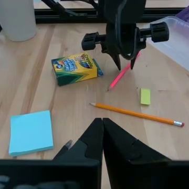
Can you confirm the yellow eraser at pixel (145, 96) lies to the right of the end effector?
Yes
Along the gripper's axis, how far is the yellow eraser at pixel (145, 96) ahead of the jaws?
25.1 cm
